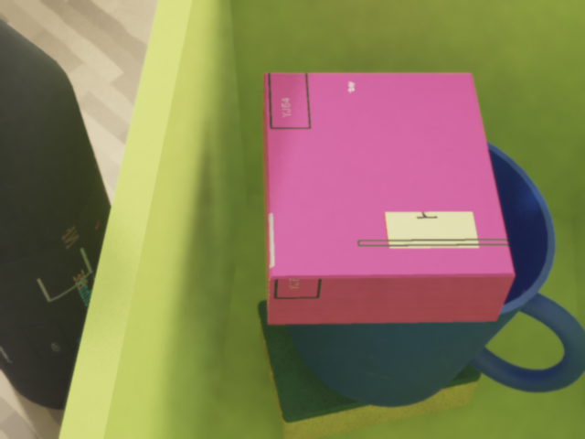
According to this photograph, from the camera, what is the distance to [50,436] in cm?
45.9

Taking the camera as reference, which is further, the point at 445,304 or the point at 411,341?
the point at 411,341

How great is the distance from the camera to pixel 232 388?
468mm

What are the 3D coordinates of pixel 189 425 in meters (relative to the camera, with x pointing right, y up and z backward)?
(-0.041, -0.082, -0.379)

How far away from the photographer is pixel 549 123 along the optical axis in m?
0.447

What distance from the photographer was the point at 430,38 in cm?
40.5

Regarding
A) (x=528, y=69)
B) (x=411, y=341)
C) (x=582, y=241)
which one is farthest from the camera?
(x=582, y=241)

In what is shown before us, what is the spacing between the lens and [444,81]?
35.0 cm

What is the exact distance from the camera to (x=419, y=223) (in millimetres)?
311

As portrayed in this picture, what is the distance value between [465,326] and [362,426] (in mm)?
128

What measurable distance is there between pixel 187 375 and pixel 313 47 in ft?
0.503

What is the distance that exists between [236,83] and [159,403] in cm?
18.2

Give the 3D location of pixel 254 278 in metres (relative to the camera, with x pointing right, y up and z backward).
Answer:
(-0.020, -0.031, -0.499)

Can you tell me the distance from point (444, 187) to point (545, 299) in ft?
0.251

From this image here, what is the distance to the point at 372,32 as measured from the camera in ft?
1.328

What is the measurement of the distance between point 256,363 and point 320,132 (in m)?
0.177

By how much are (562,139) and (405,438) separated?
0.162m

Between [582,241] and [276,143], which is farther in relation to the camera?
[582,241]

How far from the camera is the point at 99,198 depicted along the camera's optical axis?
0.364m

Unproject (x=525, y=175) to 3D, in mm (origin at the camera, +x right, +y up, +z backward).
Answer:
(93, 18, -381)

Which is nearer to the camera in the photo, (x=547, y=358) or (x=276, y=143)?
(x=276, y=143)

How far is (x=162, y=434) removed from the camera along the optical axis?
317 millimetres

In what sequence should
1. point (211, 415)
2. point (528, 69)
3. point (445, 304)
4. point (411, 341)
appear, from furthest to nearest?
point (211, 415) → point (528, 69) → point (411, 341) → point (445, 304)
